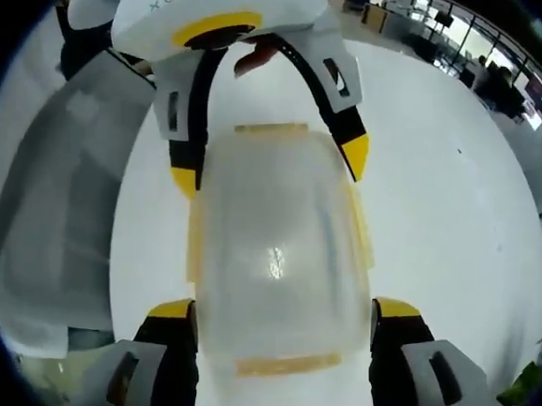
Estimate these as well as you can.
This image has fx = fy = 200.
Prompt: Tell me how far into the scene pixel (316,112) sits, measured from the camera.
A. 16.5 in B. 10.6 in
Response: B.

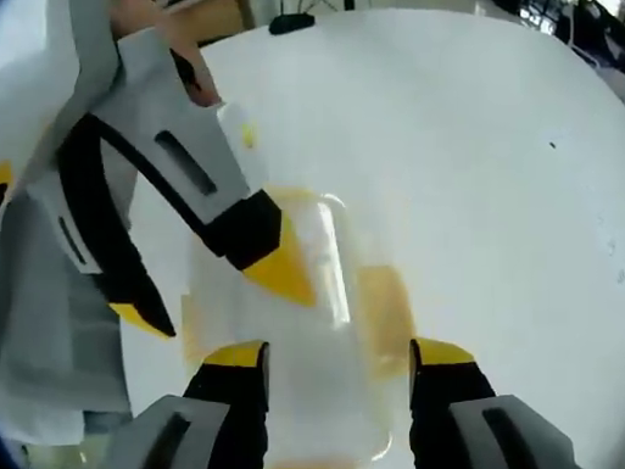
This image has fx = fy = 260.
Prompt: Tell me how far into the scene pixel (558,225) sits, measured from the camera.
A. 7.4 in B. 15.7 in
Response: A.

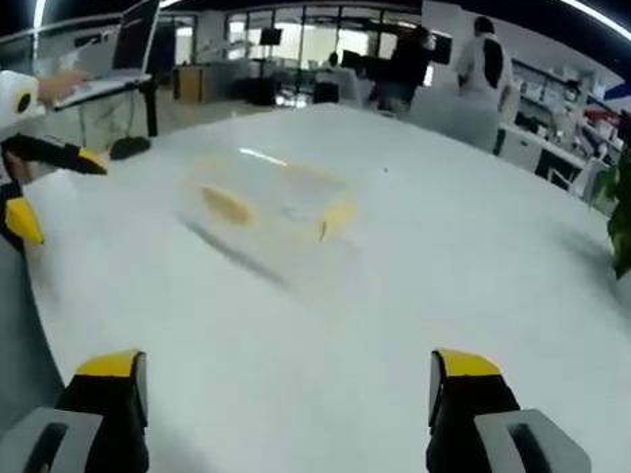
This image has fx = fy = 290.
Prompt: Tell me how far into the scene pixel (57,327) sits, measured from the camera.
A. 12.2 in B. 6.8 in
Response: B.

